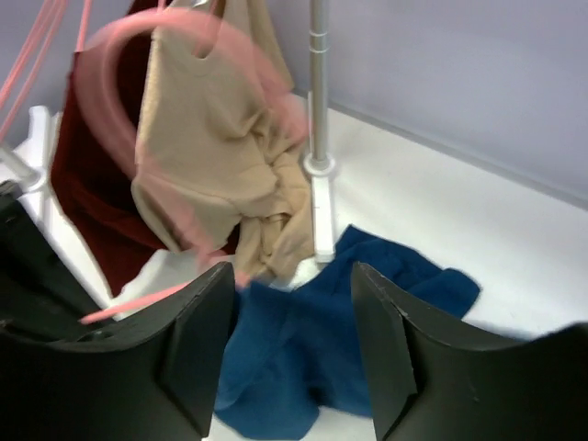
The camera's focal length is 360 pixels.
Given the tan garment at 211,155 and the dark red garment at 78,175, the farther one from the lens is the tan garment.
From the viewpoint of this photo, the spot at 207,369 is 0.111m away.
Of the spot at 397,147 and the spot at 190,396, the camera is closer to the spot at 190,396.
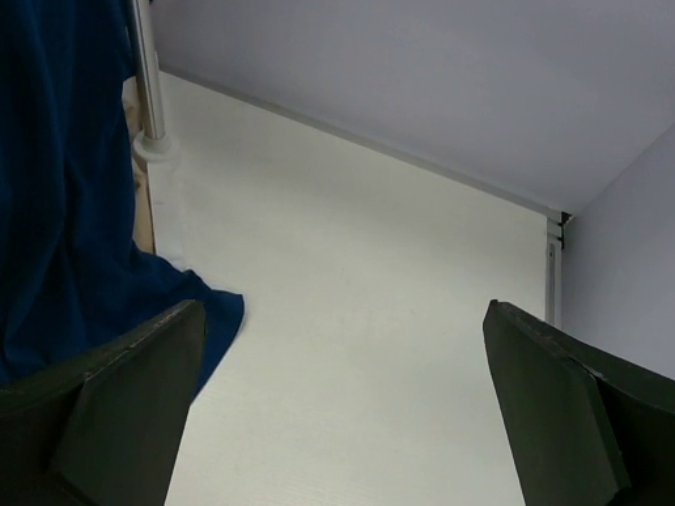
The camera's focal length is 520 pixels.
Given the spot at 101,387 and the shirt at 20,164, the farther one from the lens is the shirt at 20,164.
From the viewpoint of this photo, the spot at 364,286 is 0.640m away.
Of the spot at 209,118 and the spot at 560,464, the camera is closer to the spot at 560,464.
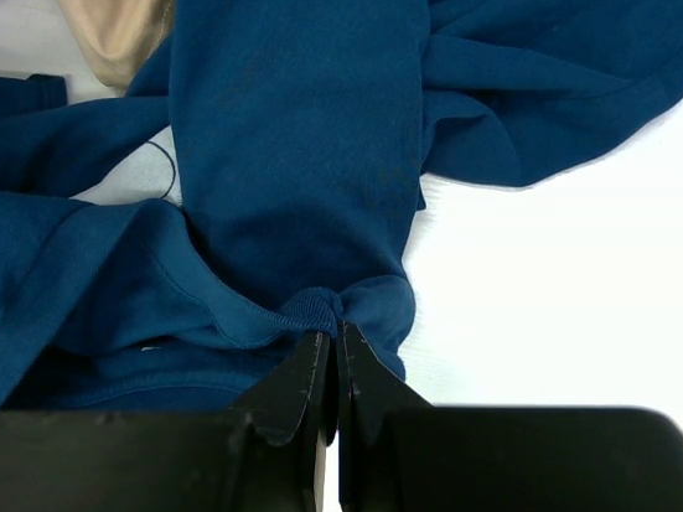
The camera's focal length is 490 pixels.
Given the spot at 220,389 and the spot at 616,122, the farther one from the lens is the spot at 616,122.
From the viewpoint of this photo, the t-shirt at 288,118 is 0.196m away.
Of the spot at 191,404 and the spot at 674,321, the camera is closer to the spot at 191,404.
